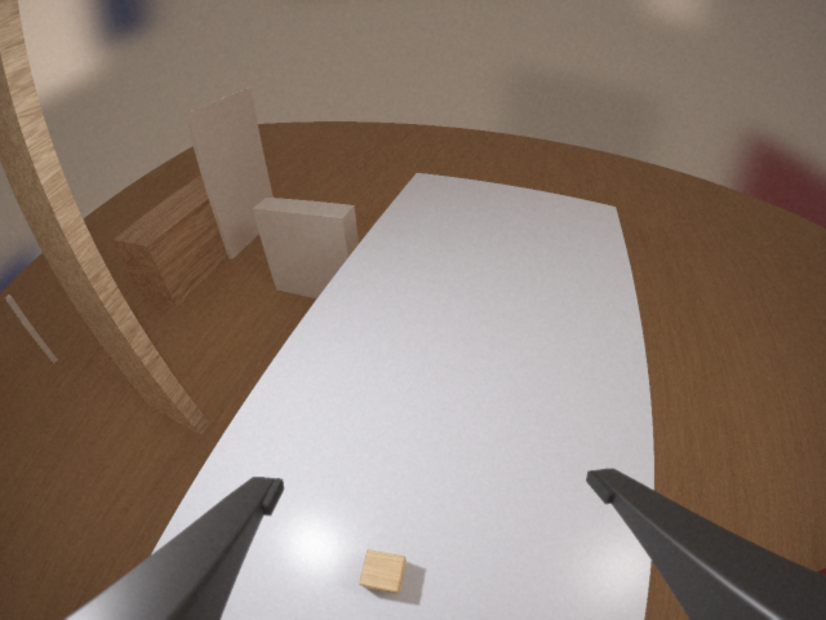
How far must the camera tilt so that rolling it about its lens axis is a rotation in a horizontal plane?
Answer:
47°
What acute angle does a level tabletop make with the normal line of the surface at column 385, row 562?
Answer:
90°
